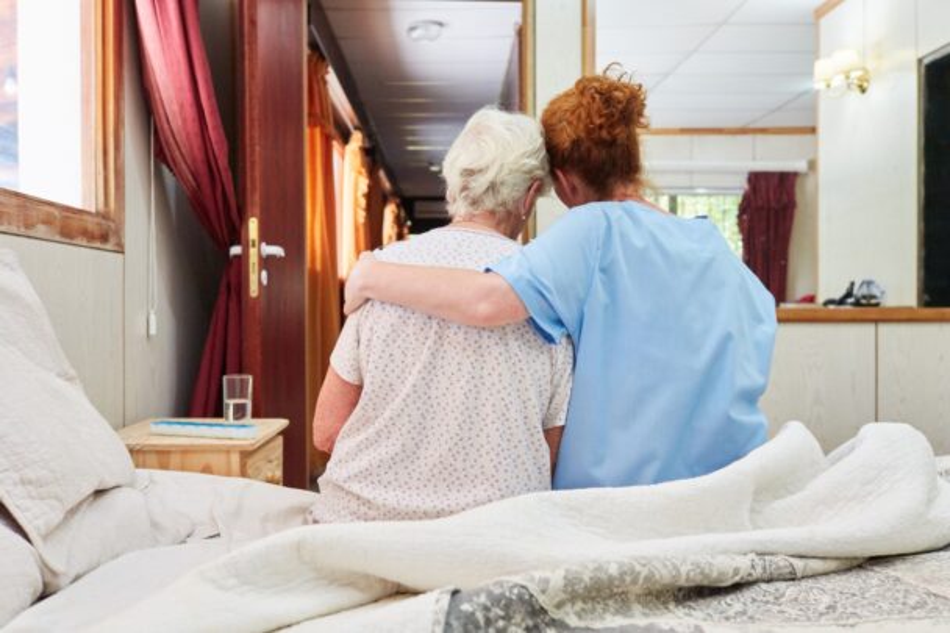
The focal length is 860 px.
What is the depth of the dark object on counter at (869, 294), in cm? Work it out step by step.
Endpoints: (853, 292), (885, 292)
True size: about 13.1 cm
Size in the image = 885 - 853 = 32 px
Depth = focal length * true size / size in the image = 860 * 13.1 / 32 = 352.1 cm
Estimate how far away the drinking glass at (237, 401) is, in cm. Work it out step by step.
Endpoints: (237, 373), (237, 422)
True size: about 13.0 cm
Size in the image = 422 - 373 = 49 px
Depth = focal length * true size / size in the image = 860 * 13.0 / 49 = 228.2 cm
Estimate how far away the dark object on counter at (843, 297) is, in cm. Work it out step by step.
Endpoints: (822, 305), (855, 281)
True size: about 17.4 cm
Size in the image = sqrt((855 - 822)^2 + (305 - 281)^2) = 41 px
Depth = focal length * true size / size in the image = 860 * 17.4 / 41 = 365.0 cm
